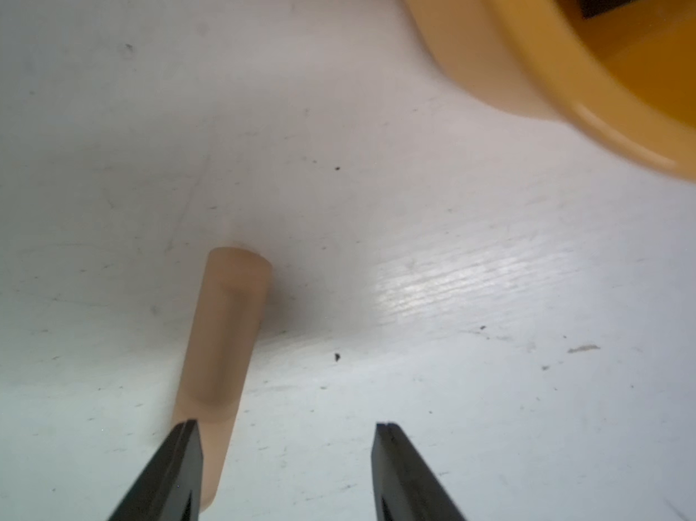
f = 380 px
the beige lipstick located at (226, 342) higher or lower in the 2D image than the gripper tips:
higher
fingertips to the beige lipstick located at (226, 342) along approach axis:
3 cm
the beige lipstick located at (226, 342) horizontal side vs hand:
left
